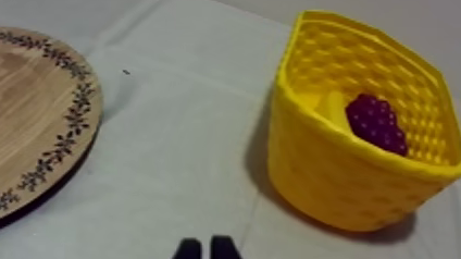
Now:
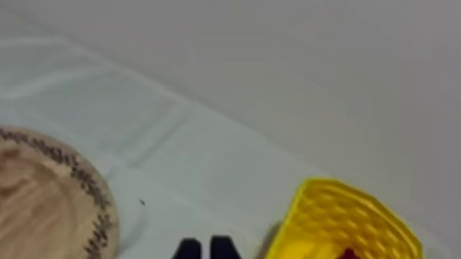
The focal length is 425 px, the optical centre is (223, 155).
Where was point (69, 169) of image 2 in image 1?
[40, 51]
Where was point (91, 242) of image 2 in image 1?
[72, 110]
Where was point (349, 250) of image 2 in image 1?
[362, 95]
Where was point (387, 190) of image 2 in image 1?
hidden
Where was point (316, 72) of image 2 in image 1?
out of view
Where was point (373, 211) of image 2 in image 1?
[380, 46]
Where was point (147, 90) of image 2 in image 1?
out of view
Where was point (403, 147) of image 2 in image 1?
out of view
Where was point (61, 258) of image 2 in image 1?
[38, 132]
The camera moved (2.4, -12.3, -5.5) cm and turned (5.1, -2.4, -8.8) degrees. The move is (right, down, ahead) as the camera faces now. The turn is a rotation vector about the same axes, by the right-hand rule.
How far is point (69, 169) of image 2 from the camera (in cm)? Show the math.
In image 1: (40, 51)
Lens distortion: too large to triangulate
Depth: about 50.9 cm
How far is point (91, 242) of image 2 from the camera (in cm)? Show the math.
In image 1: (72, 110)
Lens distortion: too large to triangulate
Depth: about 44.4 cm
